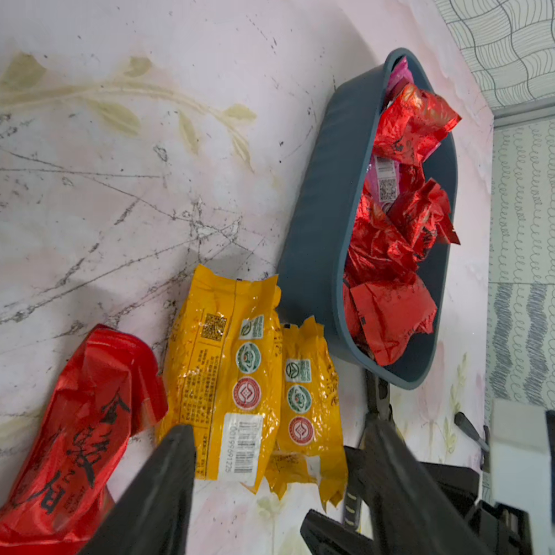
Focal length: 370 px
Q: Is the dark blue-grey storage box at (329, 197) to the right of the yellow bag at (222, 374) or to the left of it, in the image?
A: right
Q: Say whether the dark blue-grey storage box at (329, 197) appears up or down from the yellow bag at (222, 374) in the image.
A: up
